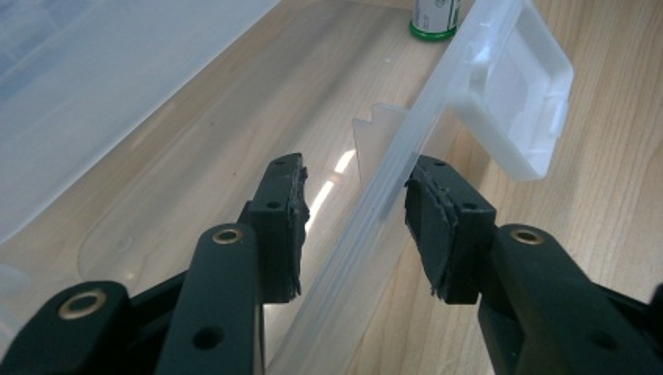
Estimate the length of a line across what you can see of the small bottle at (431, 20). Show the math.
Physical size ≈ 3.4 cm
Edges: (412, 20), (457, 20)
Apparent size = 457 - 412 = 45 px
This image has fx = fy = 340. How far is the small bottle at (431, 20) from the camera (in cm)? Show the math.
Distance from the camera = focal length * physical size / apparent size = 340 * 3.4 / 45 = 25.7 cm
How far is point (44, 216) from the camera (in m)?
0.223
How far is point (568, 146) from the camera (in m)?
0.197
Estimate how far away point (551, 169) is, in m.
0.190
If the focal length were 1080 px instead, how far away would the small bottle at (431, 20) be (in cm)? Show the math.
Distance from the camera = focal length * physical size / apparent size = 1080 * 3.4 / 45 = 81.6 cm
